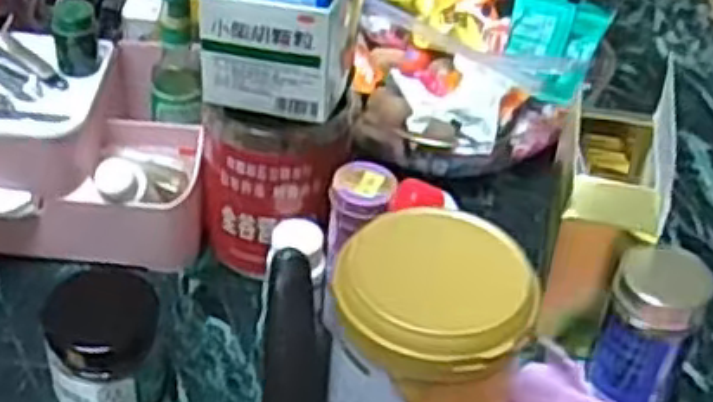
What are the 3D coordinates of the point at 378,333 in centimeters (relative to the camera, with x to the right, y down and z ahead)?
(1.0, 6.5, 50.4)

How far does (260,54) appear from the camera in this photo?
0.58 meters

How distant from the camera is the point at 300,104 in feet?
1.95

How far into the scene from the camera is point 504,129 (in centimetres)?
77.9

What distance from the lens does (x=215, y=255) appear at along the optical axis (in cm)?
71.5

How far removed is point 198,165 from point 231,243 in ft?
0.19

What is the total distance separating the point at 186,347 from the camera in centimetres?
65.1

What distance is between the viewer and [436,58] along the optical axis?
836 millimetres

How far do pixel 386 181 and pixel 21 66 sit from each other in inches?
10.44

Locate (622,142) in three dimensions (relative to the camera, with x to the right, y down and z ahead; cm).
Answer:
(16.9, -3.7, 68.5)

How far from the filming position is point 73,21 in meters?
0.66

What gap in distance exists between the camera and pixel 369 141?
0.77 m

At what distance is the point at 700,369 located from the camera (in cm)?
67.5

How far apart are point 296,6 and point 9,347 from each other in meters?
0.29

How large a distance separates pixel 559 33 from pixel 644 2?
239mm

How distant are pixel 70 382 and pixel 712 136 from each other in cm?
56.4

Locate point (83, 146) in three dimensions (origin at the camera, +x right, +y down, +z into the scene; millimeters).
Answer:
(-182, -37, 666)
